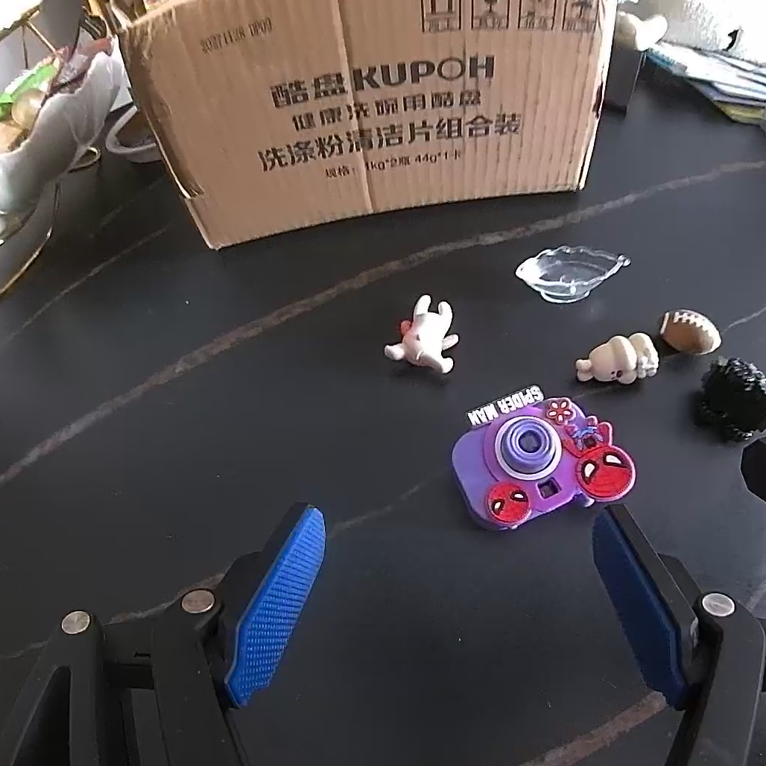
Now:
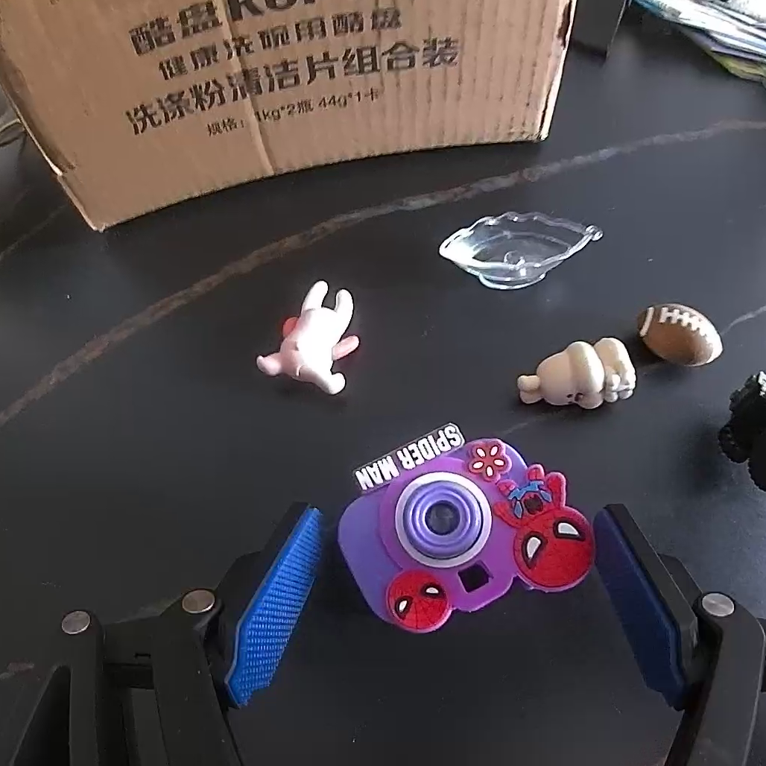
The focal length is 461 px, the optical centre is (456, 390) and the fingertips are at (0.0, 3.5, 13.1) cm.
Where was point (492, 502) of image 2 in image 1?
[561, 438]
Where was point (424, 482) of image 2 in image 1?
[517, 419]
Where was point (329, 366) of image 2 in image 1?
[440, 354]
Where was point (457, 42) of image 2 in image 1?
[520, 116]
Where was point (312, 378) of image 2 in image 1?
[428, 361]
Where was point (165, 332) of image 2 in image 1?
[290, 332]
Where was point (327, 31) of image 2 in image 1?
[426, 105]
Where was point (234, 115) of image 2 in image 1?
[348, 163]
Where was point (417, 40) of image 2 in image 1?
[491, 114]
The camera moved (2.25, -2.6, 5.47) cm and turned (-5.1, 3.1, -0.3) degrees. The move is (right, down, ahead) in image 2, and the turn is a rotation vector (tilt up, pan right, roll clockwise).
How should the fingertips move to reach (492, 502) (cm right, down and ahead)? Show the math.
Same point in image 1: (561, 438)
Lens distortion: small
Without the rotation = (561, 438) rotated by (5.1, -3.1, 0.3) degrees = (534, 397)
Shift in y = 397 - 502 = -105 px
Pixels from centre = 397 - 390 = 7 px
Depth = (focal length * move down - pixels from centre * move ahead) / shift = (461 * (-2.6) - 7 * 5.47) / (-105) = (-1198.6 - 38.29) / (-105) = -1236.89 / (-105) = 11.8 cm
Right of the camera = (x - centre x) * depth / focal length = (492 - 456) * 11.8 / 461 = 0.9 cm
Down from the camera = (y - centre y) * depth / focal length = (502 - 390) * 11.8 / 461 = 2.9 cm
From the fingertips = (right, down, depth) - fingertips = (0.9, 2.9, 11.8) - (0.0, 3.5, 13.1) = (0.9, -0.6, -1.3) cm
Between the fingers? yes
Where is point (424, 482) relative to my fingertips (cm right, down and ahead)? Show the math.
Same point in image 1: (517, 419)
Lens distortion: small
Without the rotation = (517, 419) rotated by (5.1, -3.1, 0.3) degrees = (492, 378)
Shift in y = 378 - 482 = -104 px
Pixels from centre = 378 - 390 = -12 px
Depth = (focal length * move down - pixels from centre * move ahead) / shift = (461 * (-2.6) - (-12) * 5.47) / (-104) = (-1198.6 - (-65.64)) / (-104) = -1132.96 / (-104) = 10.9 cm
Right of the camera = (x - centre x) * depth / focal length = (424 - 456) * 10.9 / 461 = -0.8 cm
Down from the camera = (y - centre y) * depth / focal length = (482 - 390) * 10.9 / 461 = 2.2 cm
From the fingertips = (right, down, depth) - fingertips = (-0.8, 2.2, 10.9) - (0.0, 3.5, 13.1) = (-0.8, -1.3, -2.2) cm
Between the fingers? maybe
